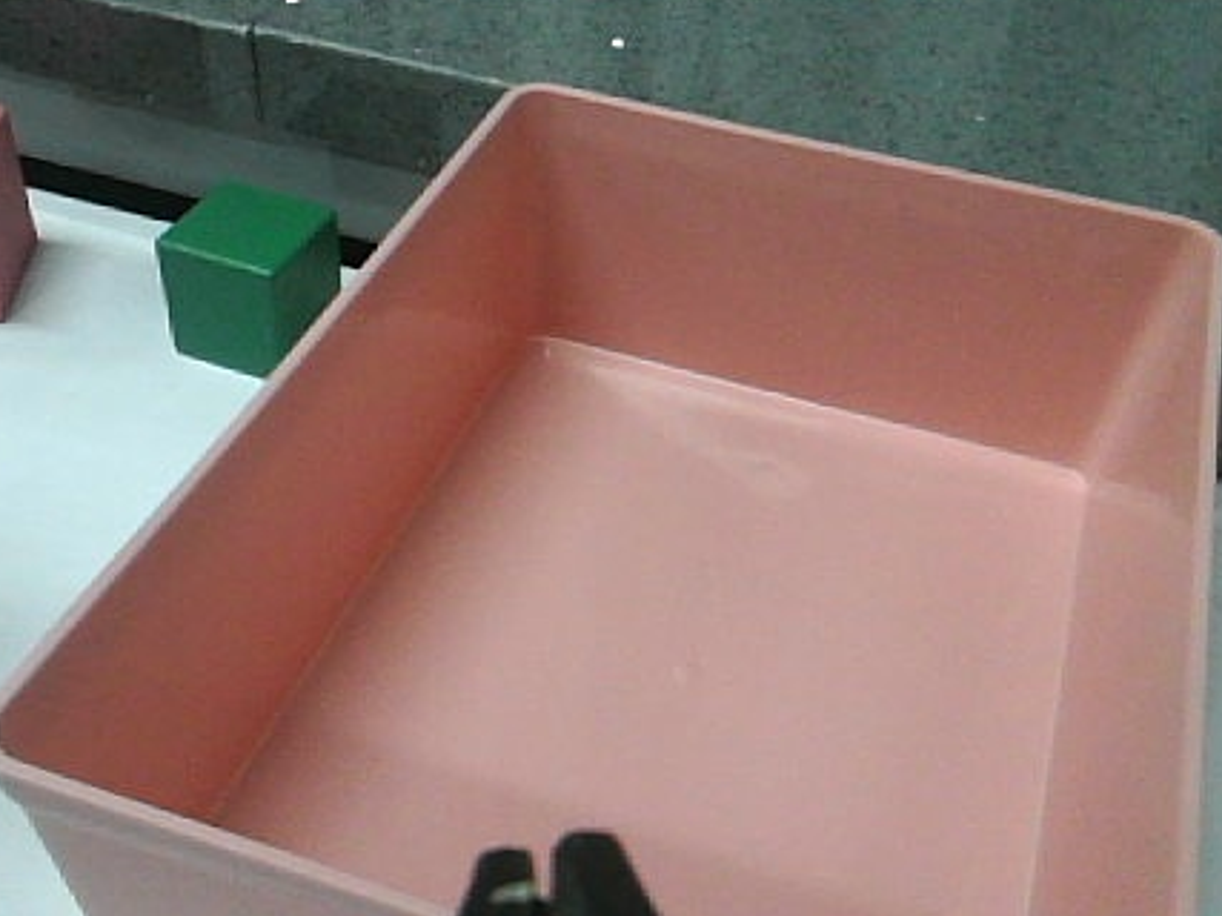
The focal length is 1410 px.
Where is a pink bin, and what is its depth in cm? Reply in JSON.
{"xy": [725, 499], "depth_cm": 49.5}
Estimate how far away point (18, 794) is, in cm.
28.7
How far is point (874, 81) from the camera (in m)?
0.525
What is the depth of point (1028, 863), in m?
0.396
